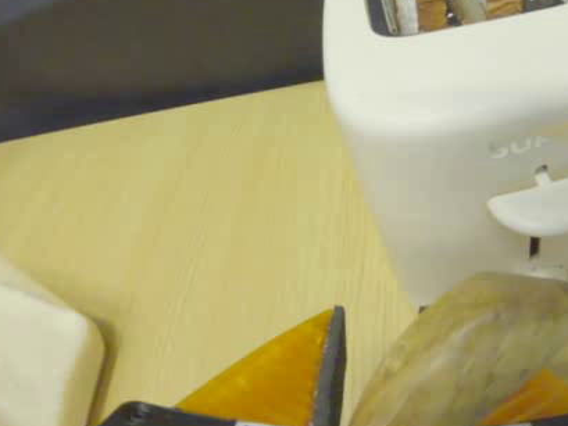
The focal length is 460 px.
Q1. Can you tell me whether the spot at (88,387) or the spot at (524,204) is closer to the camera?
A1. The spot at (524,204)

Q2. In this picture, how far from the camera is the spot at (270,332)? Report lengths in inches. No need to be exact.
A2. 11 inches

Q3. Tell me if the spot at (472,46) is beyond 3.5 inches from the camera. (Y/N)
A3. Y

Q4. So how far away from us is the spot at (184,60) in this picture? Report lengths in inches. No need to be exact.
A4. 18 inches

Q5. Any idea how far the spot at (506,196) is from the spot at (88,387)? Report lengths in inches. No need to be exact.
A5. 11 inches

Q6. Need depth of the spot at (72,375) from the camera. Report lengths in inches. No need to be exact.
A6. 10 inches

Q7. the depth at the spot at (506,196)? Report lengths in inches. No need to be exact.
A7. 5 inches

Q8. Between the spot at (184,60) and the spot at (270,332), how far is it? Report lengths in inches. No need to be exact.
A8. 13 inches

